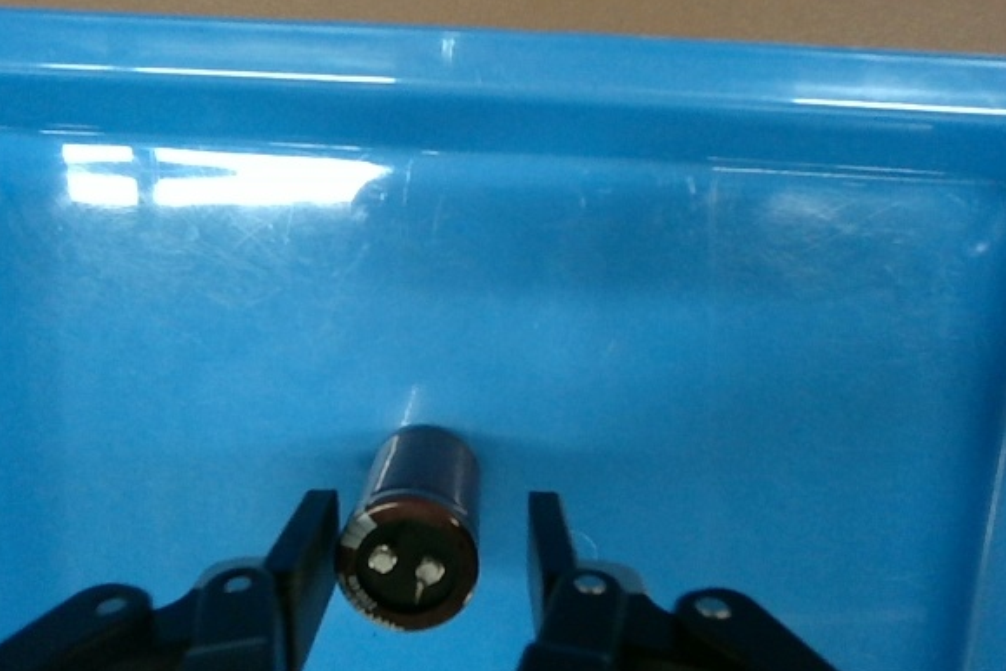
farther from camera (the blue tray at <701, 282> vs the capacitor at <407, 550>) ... the blue tray
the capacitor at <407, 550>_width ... 0.027 m
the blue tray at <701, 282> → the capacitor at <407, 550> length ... 0.100 m
